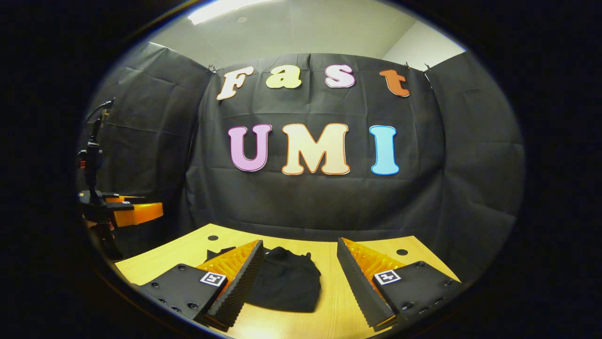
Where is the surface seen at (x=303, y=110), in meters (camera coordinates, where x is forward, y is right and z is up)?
(0.745, 0.026, 0.447)

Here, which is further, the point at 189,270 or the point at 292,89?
the point at 292,89

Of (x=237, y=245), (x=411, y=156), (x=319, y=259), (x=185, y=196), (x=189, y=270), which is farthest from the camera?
(x=185, y=196)

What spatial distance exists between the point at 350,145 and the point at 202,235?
86.3 centimetres

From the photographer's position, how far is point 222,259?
95 millimetres

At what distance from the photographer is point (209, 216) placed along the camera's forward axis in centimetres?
88.6

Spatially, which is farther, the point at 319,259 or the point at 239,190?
the point at 239,190

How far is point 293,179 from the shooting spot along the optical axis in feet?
2.511

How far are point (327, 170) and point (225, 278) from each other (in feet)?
2.295

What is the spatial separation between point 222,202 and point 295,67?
1075 mm

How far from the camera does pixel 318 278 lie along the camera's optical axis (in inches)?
14.02

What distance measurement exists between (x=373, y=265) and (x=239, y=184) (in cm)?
83.6

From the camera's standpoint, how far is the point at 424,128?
61.6cm

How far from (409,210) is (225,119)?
1.249 meters

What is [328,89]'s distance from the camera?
0.722m

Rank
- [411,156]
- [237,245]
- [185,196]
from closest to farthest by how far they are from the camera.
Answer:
[237,245]
[411,156]
[185,196]

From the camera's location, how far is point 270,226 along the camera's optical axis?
813 millimetres

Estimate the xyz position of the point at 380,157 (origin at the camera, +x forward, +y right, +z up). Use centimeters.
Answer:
(68.0, 40.3, 14.7)

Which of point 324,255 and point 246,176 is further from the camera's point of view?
point 246,176

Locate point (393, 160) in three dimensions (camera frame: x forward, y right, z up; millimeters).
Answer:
(668, 478, 137)

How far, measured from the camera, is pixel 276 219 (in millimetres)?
805

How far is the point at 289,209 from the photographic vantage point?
787mm

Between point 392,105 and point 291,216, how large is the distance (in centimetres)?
90.8
